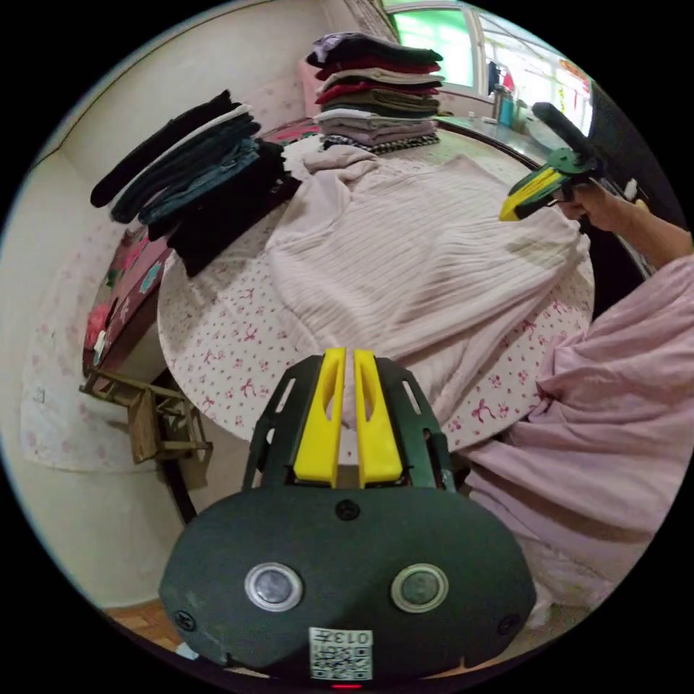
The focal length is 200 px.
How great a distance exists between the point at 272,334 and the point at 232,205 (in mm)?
350

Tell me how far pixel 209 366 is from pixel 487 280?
0.464 meters

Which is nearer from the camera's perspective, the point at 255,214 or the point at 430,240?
the point at 430,240

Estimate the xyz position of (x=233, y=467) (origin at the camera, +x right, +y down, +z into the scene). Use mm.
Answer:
(-707, 706, 1005)

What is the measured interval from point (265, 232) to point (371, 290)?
1.029 ft

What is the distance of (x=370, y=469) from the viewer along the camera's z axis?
2.42 inches

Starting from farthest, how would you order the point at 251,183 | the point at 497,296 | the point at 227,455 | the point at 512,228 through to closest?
the point at 227,455 > the point at 251,183 > the point at 512,228 > the point at 497,296

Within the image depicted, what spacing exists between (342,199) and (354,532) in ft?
1.614

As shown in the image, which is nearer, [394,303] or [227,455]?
[394,303]

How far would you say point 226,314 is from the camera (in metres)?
0.341

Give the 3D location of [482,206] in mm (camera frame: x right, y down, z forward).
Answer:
(279, -304, 306)

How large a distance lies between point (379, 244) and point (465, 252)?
0.468 ft

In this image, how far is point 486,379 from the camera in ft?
0.743

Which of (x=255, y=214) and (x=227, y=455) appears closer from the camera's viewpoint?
(x=255, y=214)

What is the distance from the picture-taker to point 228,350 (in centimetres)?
31.4

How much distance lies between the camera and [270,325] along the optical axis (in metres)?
0.312

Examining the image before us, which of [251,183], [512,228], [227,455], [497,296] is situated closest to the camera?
[497,296]

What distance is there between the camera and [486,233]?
10.71 inches

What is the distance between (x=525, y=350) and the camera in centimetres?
22.4

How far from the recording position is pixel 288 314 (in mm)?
281

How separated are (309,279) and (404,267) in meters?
0.148

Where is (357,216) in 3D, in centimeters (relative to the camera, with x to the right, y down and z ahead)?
(1.6, -27.1, 35.7)

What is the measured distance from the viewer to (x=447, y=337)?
22.8 cm
